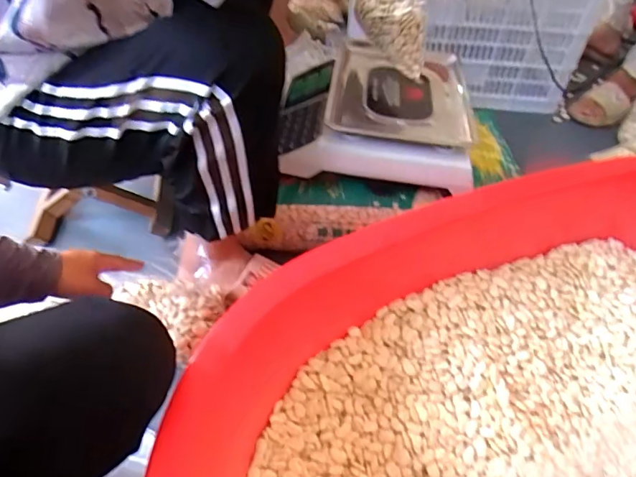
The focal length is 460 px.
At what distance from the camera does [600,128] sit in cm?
117.5

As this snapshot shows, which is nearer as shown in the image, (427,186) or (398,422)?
(398,422)

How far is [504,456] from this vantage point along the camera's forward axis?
574 millimetres

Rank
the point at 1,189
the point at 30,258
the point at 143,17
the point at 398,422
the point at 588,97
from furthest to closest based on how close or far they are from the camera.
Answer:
the point at 588,97 → the point at 1,189 → the point at 143,17 → the point at 398,422 → the point at 30,258

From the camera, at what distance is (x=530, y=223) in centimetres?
68.9

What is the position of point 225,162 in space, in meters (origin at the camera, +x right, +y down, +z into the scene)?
(-0.119, -0.098, 0.589)

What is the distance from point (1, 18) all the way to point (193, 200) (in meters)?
0.306

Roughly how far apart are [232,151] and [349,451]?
0.407m

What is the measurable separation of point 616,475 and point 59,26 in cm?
88.0

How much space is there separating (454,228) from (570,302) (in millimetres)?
264

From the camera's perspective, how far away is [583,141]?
3.815ft

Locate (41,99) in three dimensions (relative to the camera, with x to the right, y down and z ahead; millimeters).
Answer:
(-352, -177, 583)

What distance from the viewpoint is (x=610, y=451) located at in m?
0.605

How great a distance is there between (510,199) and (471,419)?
0.993 feet

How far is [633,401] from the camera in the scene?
0.653 meters

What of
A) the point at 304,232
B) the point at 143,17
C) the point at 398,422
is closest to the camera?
the point at 398,422

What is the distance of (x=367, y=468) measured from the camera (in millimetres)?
571

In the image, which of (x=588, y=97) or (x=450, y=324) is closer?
(x=450, y=324)

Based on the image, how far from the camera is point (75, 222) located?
35.76 inches

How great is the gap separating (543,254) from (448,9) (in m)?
0.645

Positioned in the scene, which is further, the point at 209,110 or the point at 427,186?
the point at 427,186

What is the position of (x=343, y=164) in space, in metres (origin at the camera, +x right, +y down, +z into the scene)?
(0.041, -0.119, 0.734)

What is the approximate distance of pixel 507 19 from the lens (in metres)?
1.066
